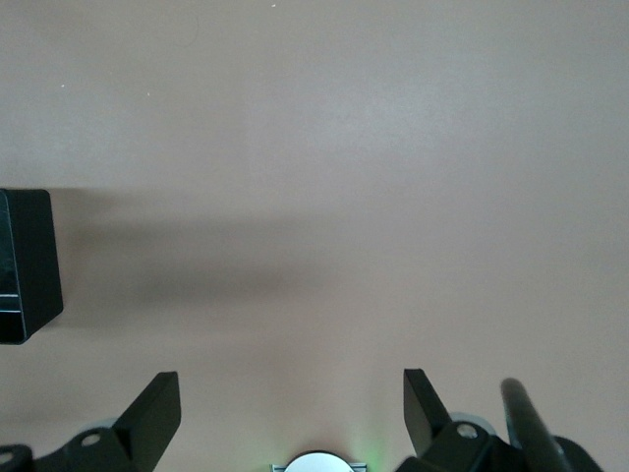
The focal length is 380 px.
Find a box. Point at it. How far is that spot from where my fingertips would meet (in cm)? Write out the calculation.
Where the fingertips would meet: pixel (291, 376), depth: about 16.4 cm
Box: pixel (25, 261), depth: about 56.9 cm
Forward = object depth - fingertip depth = 56.9 - 16.4 = 40.5 cm
Right of the fingertips: about -43.0 cm
Down from the fingertips: about -2.4 cm
Straight-line distance = sqrt(forward^2 + right^2 + down^2) = sqrt(40.5^2 + (-43.0)^2 + (-2.4)^2) = 59.1 cm
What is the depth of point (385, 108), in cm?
59.9
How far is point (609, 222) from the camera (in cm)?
62.7
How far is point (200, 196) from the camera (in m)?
0.635
